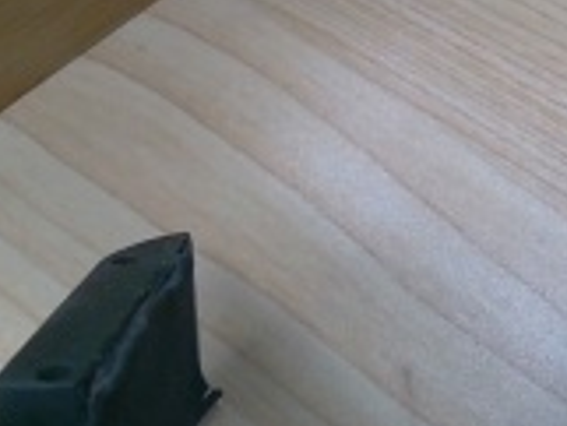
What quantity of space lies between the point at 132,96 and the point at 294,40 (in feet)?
0.10

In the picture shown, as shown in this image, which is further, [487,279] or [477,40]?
[477,40]

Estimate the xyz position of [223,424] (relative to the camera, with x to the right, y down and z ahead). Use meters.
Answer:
(-0.008, 0.028, 0.104)

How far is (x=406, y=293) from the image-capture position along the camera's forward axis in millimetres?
111

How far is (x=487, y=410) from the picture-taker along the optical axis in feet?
0.33

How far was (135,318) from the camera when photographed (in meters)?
0.07

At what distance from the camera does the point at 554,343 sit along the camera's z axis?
0.343 ft

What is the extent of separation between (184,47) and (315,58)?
0.02m

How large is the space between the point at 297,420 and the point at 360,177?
40 millimetres

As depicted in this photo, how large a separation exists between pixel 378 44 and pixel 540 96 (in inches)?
1.17

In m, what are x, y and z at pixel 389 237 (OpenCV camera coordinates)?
(0.016, 0.004, 0.116)

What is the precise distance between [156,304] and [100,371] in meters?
0.01

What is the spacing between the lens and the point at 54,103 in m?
0.14

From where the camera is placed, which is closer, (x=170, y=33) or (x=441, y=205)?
(x=441, y=205)

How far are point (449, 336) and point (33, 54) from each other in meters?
0.08

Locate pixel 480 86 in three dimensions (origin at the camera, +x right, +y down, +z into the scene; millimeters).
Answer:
(34, -22, 129)

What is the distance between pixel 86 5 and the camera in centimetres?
13.5

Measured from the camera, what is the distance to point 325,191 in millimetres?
121

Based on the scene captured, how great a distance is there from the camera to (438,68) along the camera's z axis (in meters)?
0.13

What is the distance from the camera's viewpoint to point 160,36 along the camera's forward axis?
0.14 metres

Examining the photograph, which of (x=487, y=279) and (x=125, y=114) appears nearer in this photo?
(x=487, y=279)
